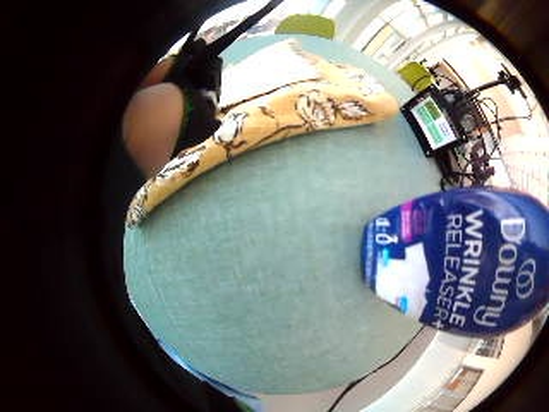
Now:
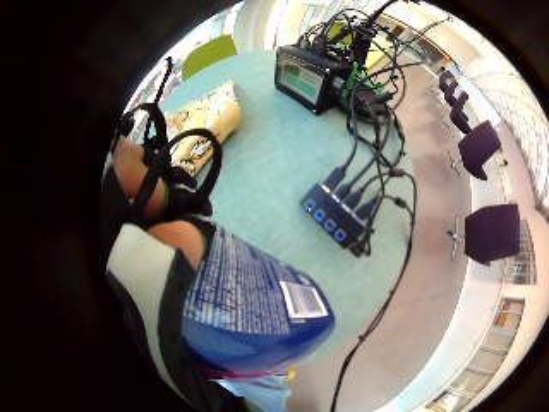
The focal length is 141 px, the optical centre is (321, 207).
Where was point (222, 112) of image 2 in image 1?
[384, 102]
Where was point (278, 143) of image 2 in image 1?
[407, 166]
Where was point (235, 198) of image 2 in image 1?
[371, 197]
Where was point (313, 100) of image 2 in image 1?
[433, 145]
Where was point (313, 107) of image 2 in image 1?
[429, 149]
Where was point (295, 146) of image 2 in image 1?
[417, 177]
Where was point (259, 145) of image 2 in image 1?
[395, 157]
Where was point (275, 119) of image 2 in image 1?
[404, 141]
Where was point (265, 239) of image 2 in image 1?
hidden
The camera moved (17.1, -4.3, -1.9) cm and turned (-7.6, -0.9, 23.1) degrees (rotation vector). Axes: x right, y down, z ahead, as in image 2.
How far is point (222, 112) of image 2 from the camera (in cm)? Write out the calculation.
Match in image 1: (384, 102)
Lens distortion: too large to triangulate
Depth by eye ≈ 14.3 cm
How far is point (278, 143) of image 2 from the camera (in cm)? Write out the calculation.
Match in image 1: (407, 166)
Lens distortion: too large to triangulate
Depth by eye ≈ 20.2 cm
